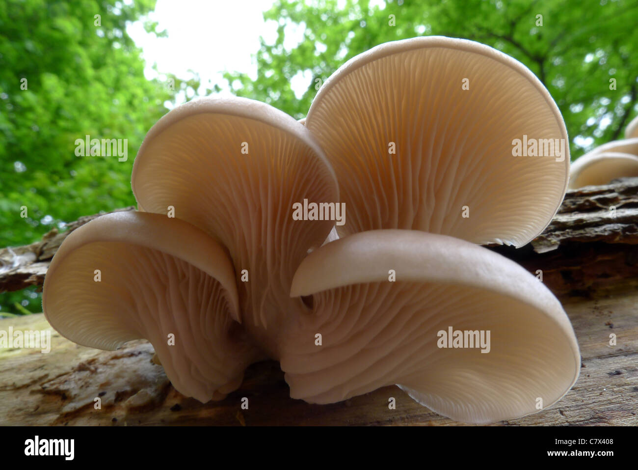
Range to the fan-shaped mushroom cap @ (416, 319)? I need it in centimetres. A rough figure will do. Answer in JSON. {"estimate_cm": 12}
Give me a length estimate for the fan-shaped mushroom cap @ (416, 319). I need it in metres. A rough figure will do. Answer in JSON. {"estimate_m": 0.08}
